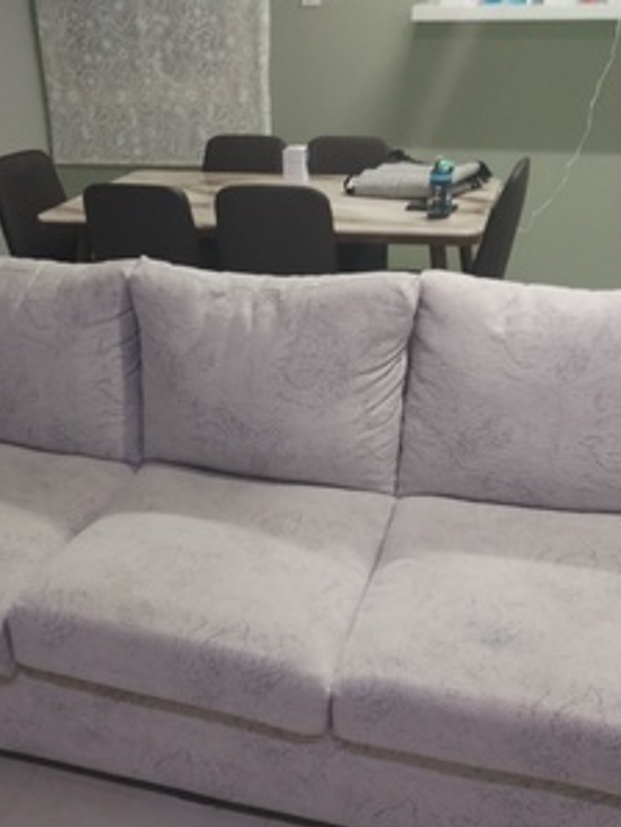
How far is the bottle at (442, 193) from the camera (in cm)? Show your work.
Opposite edges: (440, 159), (440, 219)
True span: about 24.2 cm
Span in the image = 219 - 159 = 60 px
Focal length: about 950 px
Depth = focal length * true span / span in the image = 950 * 24.2 / 60 = 383.2 cm
